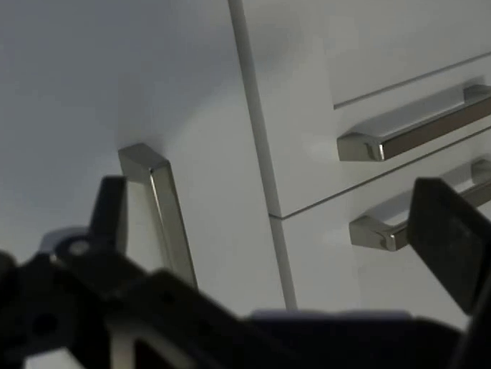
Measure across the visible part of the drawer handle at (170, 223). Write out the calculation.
Real size ≈ 7.7 cm
Edges: (135, 144), (196, 281)
Size in pixels = √((196 − 135)² + (281 − 144)²) = 150 px
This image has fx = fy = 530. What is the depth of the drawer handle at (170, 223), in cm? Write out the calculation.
Depth = focal length × real size / size in pixels = 530 × 7.7 / 150 = 27.2 cm
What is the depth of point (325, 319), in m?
0.093
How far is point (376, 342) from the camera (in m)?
0.090
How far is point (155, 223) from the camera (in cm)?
26.0
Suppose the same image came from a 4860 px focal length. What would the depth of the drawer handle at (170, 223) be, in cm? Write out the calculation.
Depth = focal length × real size / size in pixels = 4860 × 7.7 / 150 = 249.5 cm
